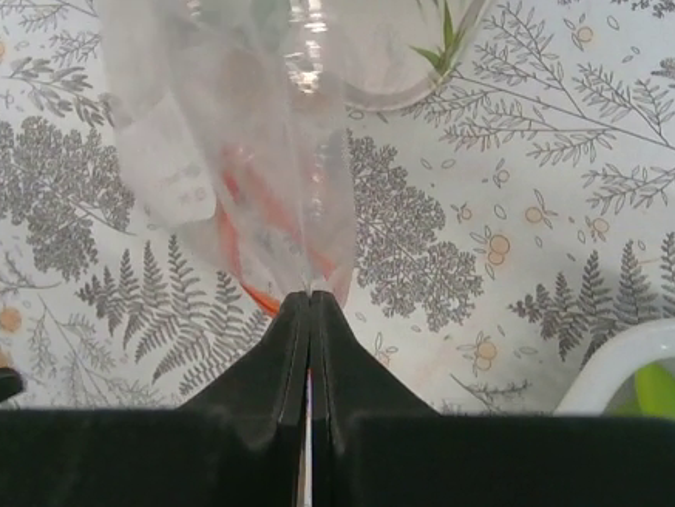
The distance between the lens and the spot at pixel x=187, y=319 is 0.394 metres.
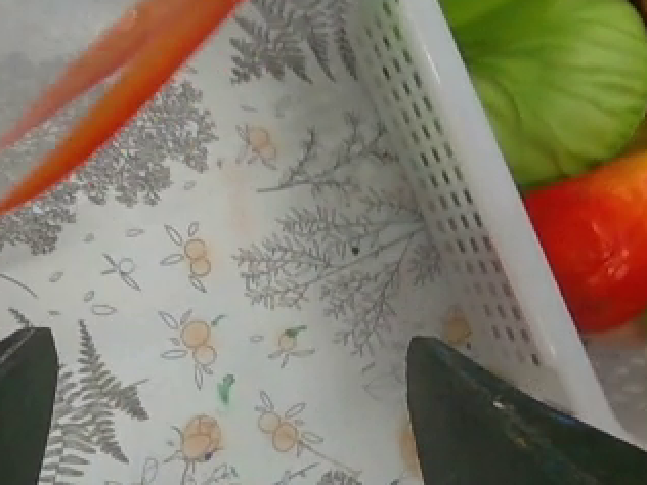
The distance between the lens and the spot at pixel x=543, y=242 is 0.318 metres.
